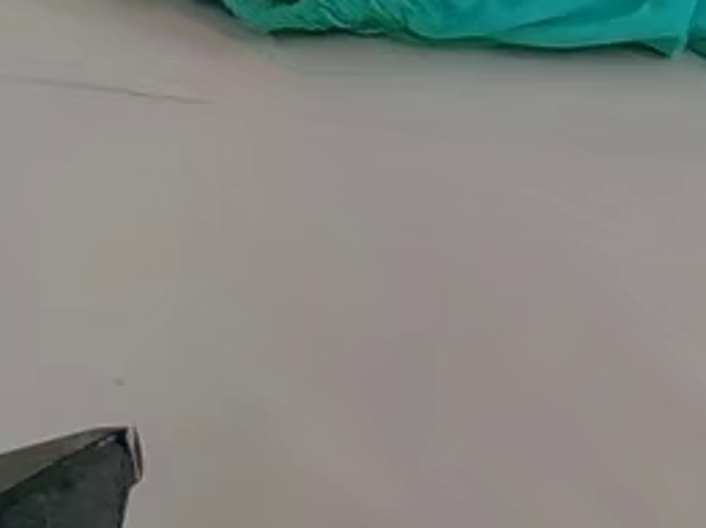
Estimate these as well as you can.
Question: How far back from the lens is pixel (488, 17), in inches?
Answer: around 12.0in

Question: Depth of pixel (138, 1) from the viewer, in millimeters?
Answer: around 364mm

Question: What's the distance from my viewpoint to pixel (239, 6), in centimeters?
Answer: around 32.0cm

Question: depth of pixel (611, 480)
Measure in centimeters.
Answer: around 17.2cm

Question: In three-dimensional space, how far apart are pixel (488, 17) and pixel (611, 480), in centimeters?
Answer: around 16.8cm

